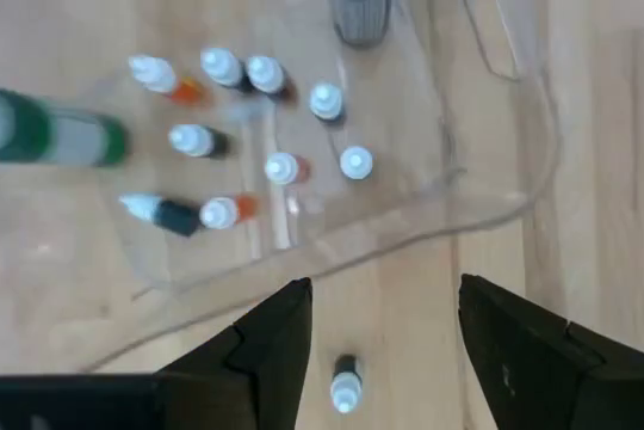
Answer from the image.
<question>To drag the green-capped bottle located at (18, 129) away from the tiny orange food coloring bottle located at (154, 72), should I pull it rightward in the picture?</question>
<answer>no</answer>
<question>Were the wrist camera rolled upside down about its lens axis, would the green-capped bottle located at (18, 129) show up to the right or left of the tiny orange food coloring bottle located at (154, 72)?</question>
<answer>right</answer>
